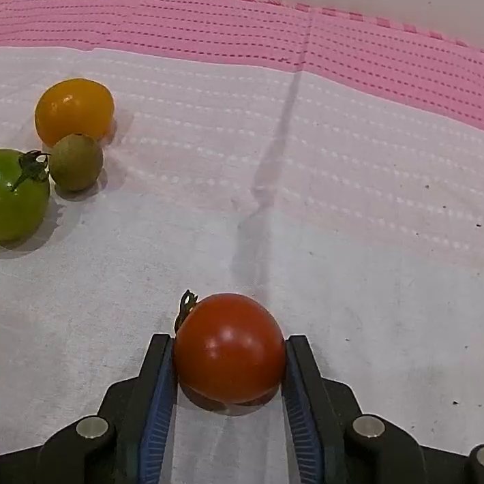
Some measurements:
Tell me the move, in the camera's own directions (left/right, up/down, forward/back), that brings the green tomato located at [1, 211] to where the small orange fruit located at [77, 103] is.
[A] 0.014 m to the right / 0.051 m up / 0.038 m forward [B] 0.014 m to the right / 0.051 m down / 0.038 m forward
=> A
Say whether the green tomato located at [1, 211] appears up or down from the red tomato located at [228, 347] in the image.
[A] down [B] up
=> B
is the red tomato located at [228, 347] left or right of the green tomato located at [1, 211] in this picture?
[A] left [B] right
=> B
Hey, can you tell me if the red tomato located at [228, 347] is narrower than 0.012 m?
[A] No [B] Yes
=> A
